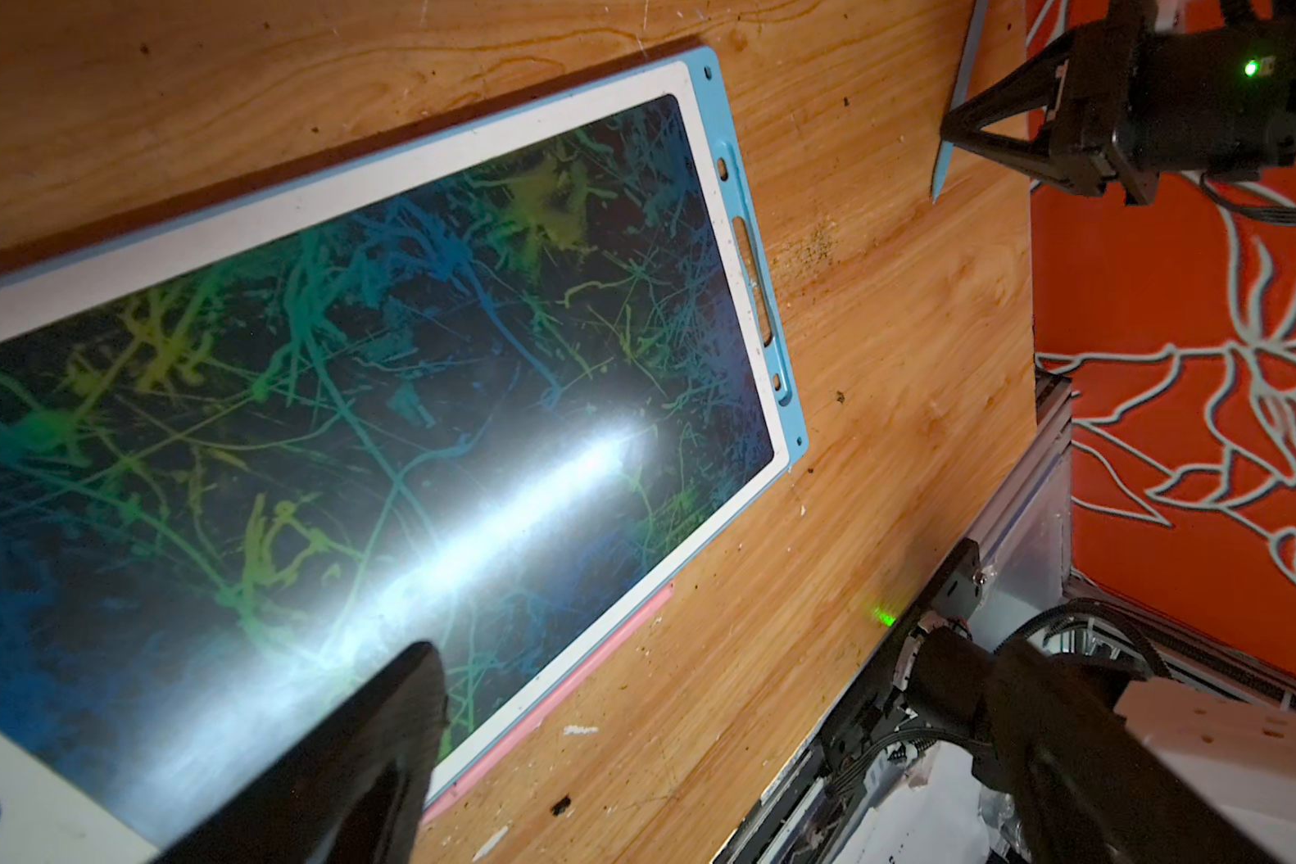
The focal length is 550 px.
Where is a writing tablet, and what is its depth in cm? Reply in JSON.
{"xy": [351, 391], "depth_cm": 15.9}
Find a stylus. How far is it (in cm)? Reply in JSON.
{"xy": [965, 75], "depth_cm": 34.0}
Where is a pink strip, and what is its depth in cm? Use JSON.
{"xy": [595, 660], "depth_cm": 23.1}
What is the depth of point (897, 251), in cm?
32.7
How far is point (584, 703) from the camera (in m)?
0.236
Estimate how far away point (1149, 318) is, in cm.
48.5
